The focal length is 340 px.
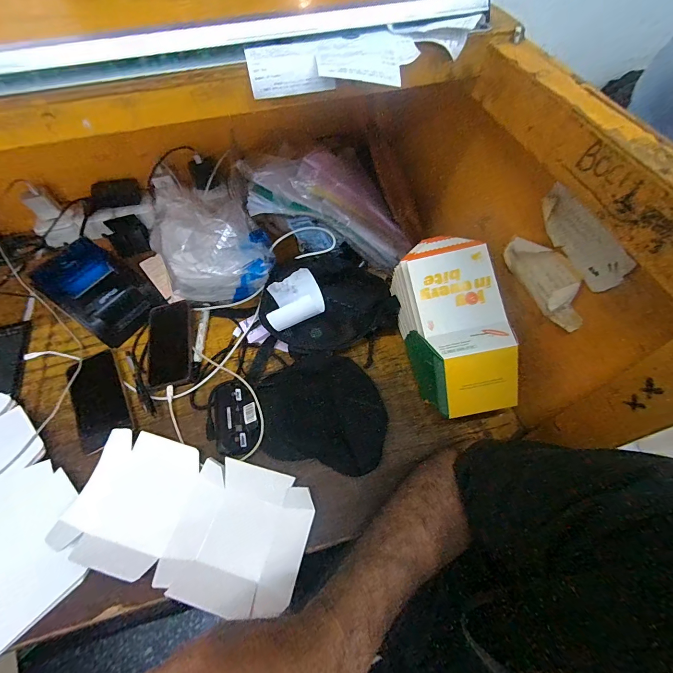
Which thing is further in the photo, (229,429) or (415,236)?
(415,236)

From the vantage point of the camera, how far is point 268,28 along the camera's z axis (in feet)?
1.109

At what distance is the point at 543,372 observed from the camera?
448mm

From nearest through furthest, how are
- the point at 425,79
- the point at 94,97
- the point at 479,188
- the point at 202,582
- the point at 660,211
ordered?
the point at 660,211 → the point at 94,97 → the point at 425,79 → the point at 202,582 → the point at 479,188

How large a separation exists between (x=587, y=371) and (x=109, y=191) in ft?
3.040

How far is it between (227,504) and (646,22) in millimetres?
1412

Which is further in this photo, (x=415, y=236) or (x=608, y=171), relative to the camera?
(x=415, y=236)

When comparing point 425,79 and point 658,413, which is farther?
point 425,79

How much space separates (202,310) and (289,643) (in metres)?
0.539

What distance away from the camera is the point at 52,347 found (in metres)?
0.628

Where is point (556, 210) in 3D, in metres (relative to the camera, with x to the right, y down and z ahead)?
(0.232, -0.133, 0.364)

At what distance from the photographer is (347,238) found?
0.606 meters

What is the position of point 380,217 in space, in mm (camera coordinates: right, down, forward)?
(81, -220, 637)

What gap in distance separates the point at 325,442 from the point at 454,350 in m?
0.236

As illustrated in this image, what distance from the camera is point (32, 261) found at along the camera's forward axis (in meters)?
0.741

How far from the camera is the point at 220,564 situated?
1.491ft

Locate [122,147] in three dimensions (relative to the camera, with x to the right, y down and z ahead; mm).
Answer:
(-450, -399, 724)

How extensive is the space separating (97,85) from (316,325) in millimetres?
384

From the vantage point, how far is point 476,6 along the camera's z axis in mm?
349

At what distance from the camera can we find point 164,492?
1.643 ft

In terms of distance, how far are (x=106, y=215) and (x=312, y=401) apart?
0.620 metres

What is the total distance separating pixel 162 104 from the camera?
12.96 inches

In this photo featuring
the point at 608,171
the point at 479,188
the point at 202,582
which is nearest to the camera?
the point at 608,171
